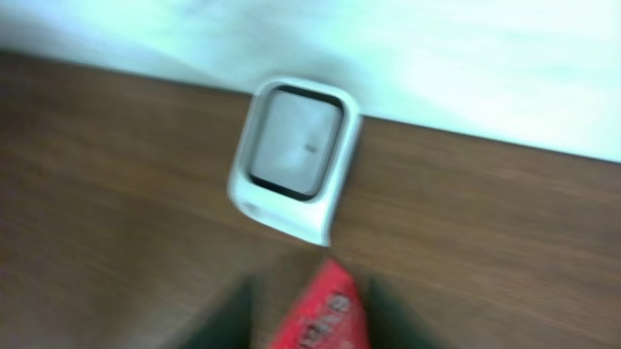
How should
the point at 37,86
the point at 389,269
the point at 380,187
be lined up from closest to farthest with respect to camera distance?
the point at 389,269
the point at 380,187
the point at 37,86

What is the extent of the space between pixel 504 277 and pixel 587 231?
3.19 inches

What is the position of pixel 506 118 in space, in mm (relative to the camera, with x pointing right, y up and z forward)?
(184, 50, 288)

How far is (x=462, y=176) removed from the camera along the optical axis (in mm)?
298

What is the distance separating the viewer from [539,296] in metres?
0.253

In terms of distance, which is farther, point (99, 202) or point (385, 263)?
point (99, 202)

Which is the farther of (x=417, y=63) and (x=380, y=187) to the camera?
(x=380, y=187)

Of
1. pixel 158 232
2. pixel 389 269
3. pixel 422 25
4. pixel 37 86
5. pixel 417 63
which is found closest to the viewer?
pixel 422 25

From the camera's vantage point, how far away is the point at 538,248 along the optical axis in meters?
0.265

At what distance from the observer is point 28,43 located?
459mm

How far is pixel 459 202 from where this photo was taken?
0.954 feet

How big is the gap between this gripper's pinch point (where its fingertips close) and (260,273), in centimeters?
22.0

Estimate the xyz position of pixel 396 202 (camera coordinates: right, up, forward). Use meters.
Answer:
(0.085, -0.028, 0.302)

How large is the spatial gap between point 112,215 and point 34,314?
4.88 inches

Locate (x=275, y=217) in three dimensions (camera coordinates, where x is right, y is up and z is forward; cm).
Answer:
(-2.9, -3.9, 27.8)

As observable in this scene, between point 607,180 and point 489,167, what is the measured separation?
95 millimetres

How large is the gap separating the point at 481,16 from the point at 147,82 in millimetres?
396

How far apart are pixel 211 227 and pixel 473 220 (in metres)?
0.255

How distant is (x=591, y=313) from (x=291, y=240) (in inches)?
9.79

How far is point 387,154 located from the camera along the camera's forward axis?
32.1cm

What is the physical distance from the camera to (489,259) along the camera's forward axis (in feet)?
0.883

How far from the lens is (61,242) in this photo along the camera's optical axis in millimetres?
356

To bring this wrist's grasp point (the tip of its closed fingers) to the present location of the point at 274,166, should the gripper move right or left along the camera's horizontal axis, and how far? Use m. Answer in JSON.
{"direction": "left", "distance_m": 0.028}

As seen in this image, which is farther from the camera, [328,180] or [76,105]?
[76,105]

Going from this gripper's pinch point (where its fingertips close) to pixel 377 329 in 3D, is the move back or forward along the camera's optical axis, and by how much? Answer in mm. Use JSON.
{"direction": "back", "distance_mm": 30}

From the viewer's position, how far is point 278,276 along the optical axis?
0.297 metres

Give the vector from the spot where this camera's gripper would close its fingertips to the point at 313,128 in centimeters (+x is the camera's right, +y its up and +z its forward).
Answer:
(0.5, 7.1, 15.9)
